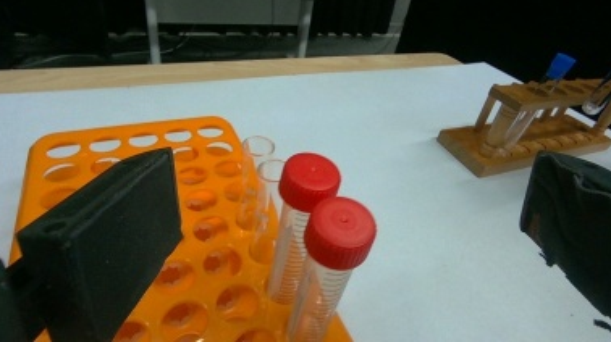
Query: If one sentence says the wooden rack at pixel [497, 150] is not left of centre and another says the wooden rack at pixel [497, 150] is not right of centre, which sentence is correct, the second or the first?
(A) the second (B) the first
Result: (B) the first
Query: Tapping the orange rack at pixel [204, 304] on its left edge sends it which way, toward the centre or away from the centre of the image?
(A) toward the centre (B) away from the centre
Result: (A) toward the centre
